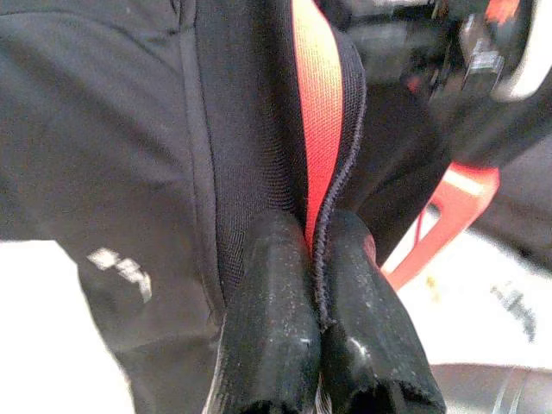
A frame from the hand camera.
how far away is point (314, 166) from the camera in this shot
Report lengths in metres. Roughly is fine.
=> 0.08
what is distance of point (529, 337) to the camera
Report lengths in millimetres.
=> 954
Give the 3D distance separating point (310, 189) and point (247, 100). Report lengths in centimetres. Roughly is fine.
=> 5
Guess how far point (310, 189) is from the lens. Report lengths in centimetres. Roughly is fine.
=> 8
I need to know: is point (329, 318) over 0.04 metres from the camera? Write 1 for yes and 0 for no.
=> 1
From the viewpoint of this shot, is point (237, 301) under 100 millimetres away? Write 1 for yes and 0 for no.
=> 1
